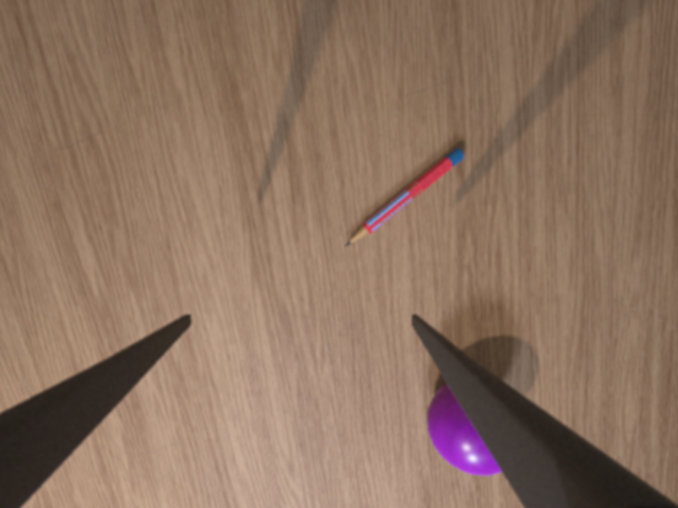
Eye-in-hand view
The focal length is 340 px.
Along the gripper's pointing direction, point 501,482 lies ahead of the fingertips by 7.1 centimetres.
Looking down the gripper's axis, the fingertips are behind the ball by 2.2 centimetres.
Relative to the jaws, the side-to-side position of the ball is 8.9 centimetres to the right.
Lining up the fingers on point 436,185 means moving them 8.3 centimetres to the right and 6.5 centimetres up.
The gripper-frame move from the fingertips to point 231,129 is 4.7 centimetres to the left, 9.9 centimetres up and 7.2 centimetres forward.
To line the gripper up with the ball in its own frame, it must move 7.9 centimetres down.
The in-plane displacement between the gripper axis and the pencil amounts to 6.4 centimetres to the right and 6.0 centimetres up.
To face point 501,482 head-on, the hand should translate 14.8 centimetres to the right and 15.5 centimetres down.
